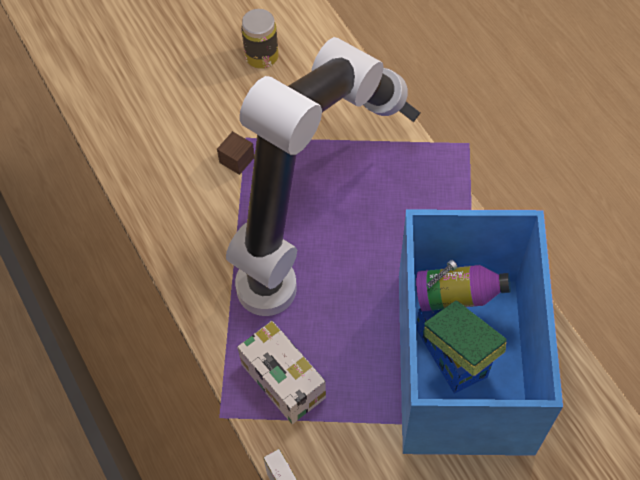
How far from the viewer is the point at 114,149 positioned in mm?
1826

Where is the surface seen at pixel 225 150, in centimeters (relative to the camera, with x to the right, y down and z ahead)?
(-16.3, -15.4, 176.6)

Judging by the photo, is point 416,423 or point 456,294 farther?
point 456,294

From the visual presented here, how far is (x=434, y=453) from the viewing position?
1547 mm

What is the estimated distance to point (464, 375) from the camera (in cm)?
153.6

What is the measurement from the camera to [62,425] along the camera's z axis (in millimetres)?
2210

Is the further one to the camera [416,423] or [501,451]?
[501,451]

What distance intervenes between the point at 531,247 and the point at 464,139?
1037mm

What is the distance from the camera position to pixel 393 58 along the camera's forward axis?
2.667 meters

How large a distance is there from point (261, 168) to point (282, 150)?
0.165ft

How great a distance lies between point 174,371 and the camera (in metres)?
2.265

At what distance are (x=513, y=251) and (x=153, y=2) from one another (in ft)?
2.884

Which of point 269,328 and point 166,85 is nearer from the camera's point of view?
point 269,328

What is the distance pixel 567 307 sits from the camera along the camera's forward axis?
2.321 m

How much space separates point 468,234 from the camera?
154.6cm

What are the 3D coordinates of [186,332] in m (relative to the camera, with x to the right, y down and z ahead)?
(-0.215, 0.149, 1.655)

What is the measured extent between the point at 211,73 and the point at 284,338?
1.931 feet
